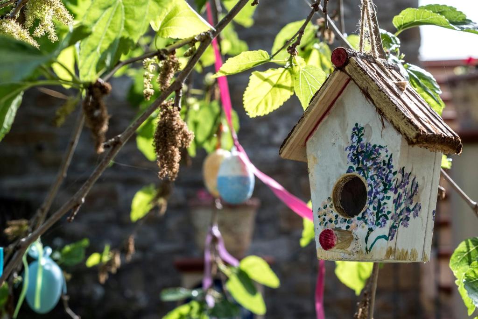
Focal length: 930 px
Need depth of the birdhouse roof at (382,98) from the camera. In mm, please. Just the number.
715

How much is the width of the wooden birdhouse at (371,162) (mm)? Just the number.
142

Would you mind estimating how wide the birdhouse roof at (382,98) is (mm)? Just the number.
118

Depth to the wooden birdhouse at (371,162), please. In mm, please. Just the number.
738

